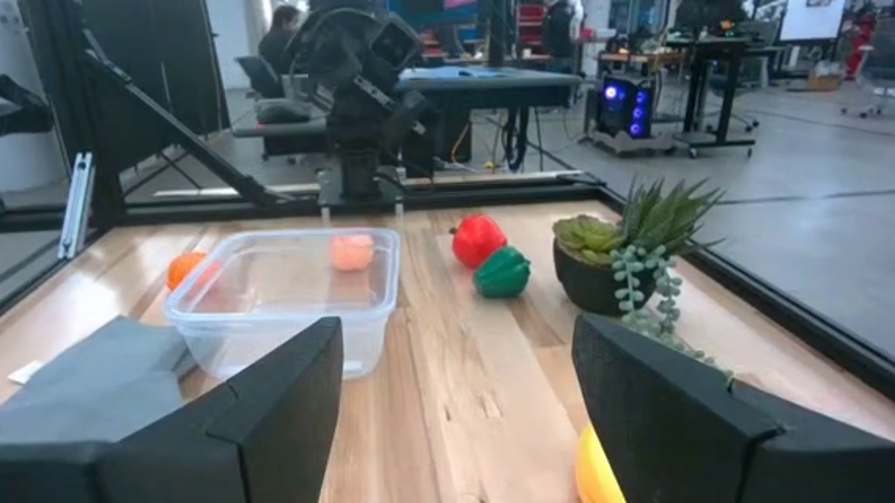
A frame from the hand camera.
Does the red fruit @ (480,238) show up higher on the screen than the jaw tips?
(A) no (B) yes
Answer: (B) yes
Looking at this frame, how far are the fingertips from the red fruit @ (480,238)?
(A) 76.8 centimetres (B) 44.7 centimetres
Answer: (B) 44.7 centimetres
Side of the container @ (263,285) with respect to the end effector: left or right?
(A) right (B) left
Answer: (B) left
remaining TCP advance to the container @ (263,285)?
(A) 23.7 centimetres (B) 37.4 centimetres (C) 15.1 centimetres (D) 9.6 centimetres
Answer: (B) 37.4 centimetres
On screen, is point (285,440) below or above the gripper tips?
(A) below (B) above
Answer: (A) below
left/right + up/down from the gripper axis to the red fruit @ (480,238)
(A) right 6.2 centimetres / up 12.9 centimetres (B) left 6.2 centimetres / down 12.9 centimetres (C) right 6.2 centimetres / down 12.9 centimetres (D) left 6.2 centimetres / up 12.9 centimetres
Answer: (C) right 6.2 centimetres / down 12.9 centimetres
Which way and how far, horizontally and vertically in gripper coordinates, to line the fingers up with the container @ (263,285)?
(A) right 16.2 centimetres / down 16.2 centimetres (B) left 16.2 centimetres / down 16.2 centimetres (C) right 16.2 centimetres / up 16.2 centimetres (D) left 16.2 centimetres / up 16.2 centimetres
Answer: (B) left 16.2 centimetres / down 16.2 centimetres
